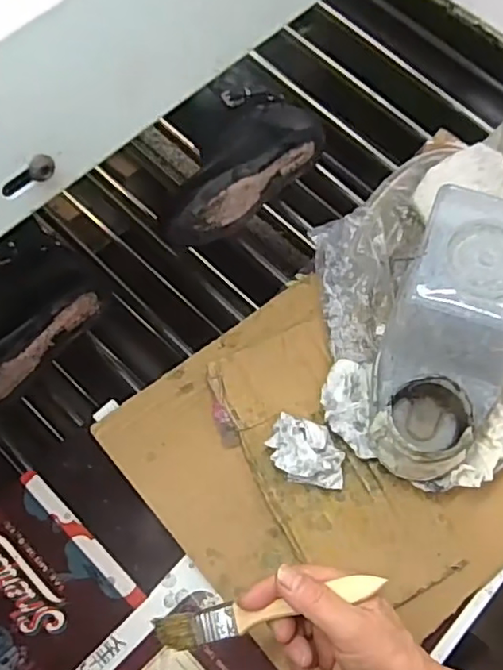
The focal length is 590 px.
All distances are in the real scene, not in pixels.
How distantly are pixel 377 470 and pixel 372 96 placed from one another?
48.2cm

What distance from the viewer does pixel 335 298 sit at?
55.5cm

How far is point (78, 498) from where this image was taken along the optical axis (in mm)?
521

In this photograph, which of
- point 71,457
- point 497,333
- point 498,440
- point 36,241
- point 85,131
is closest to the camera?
point 85,131

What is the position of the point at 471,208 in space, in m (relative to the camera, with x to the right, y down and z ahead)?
(0.166, -0.090, 0.459)

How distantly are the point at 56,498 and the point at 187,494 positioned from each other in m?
0.120

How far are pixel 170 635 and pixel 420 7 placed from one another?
814 millimetres

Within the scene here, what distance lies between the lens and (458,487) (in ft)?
1.545

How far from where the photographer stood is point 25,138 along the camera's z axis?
0.308 m

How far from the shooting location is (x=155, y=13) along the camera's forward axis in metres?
0.318

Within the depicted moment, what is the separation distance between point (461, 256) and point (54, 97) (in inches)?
10.99

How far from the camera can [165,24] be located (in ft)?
1.067

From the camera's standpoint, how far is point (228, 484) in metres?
0.499

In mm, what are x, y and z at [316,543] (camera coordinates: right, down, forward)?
(53, 171, 457)

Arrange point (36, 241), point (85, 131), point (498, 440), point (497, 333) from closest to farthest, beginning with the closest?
1. point (85, 131)
2. point (497, 333)
3. point (498, 440)
4. point (36, 241)

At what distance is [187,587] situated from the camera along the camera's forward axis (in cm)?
47.0

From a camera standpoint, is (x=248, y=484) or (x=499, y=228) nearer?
(x=499, y=228)

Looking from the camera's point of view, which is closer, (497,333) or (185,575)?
(497,333)

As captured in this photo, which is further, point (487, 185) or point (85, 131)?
point (487, 185)

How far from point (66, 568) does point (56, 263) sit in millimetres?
311

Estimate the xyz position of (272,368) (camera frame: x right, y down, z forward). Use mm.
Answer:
(20, 35, 545)

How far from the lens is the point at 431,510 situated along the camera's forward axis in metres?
0.468

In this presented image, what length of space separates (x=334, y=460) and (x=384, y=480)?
0.049m
